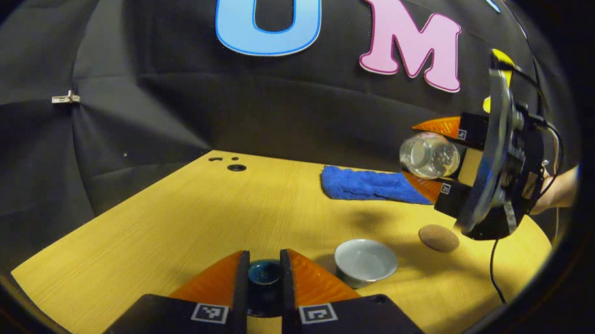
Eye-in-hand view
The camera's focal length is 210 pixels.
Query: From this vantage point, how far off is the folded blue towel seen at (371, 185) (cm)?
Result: 49.6 centimeters
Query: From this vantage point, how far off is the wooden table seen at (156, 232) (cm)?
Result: 25.2 centimeters
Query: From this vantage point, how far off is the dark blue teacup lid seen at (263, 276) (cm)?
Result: 11.8 centimeters
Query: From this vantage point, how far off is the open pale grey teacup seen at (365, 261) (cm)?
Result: 22.0 centimeters
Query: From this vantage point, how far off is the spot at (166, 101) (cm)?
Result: 54.8 centimeters
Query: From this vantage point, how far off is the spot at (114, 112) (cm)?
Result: 45.4 centimeters
